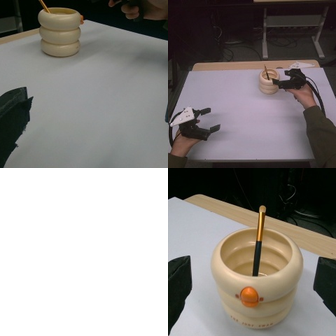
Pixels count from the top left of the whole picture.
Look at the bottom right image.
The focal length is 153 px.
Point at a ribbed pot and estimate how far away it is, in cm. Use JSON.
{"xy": [256, 283], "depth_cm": 13.8}
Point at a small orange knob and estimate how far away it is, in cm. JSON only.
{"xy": [249, 294], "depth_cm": 13.7}
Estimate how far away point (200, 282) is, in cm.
26.2
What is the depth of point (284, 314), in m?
0.189
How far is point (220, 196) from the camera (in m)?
1.272
